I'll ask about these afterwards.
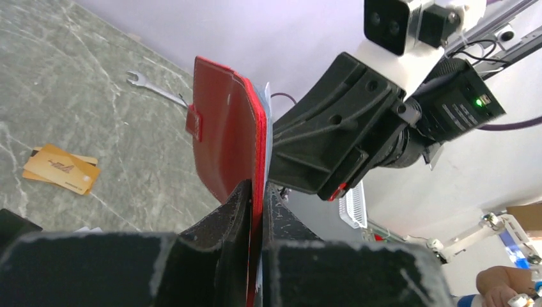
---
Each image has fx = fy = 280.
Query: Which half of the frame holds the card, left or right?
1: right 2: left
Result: 2
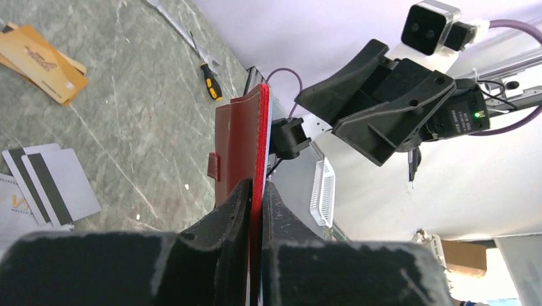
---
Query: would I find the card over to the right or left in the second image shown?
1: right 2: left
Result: 2
